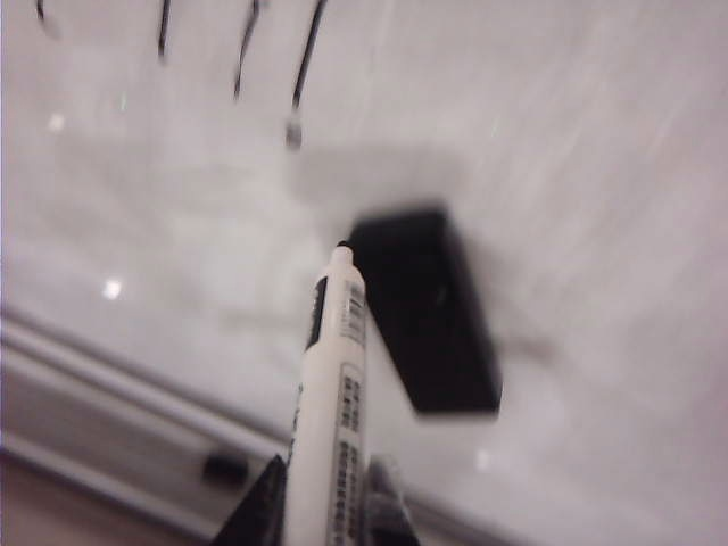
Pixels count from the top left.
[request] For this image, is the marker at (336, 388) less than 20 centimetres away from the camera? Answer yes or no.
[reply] Yes
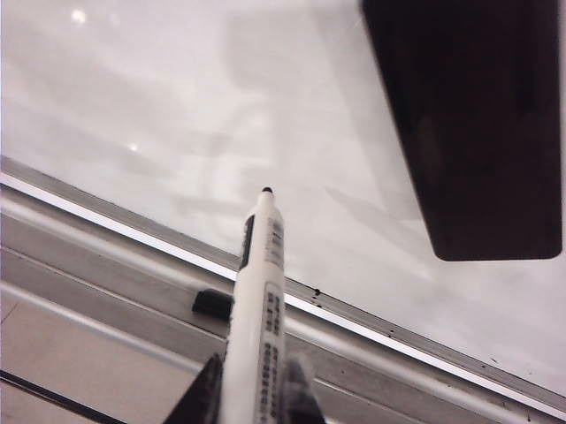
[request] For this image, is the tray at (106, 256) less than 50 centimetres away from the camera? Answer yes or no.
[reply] Yes
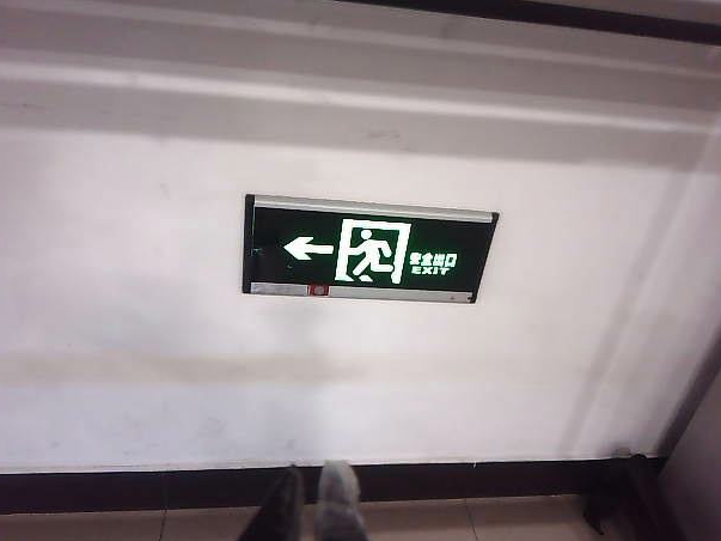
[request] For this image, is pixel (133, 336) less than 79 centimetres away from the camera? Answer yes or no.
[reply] Yes
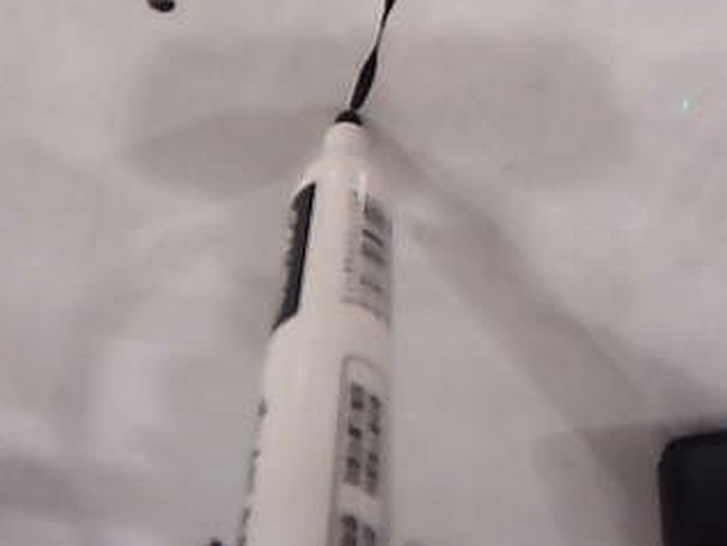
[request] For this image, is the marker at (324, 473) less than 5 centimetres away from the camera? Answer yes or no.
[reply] No
